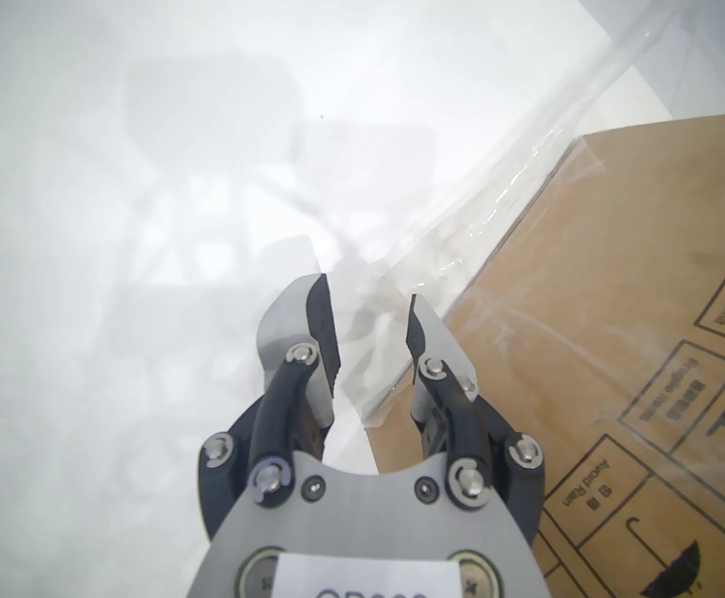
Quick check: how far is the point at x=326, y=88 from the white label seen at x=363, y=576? The distance is about 0.165 metres.
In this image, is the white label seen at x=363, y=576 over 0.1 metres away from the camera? No.
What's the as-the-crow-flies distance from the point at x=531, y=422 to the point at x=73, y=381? My estimate is 0.228 metres.
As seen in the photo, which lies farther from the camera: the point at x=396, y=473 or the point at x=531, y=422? The point at x=531, y=422, by depth.
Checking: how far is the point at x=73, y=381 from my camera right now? Around 0.136 metres.
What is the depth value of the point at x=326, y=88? It's about 0.120 metres away.
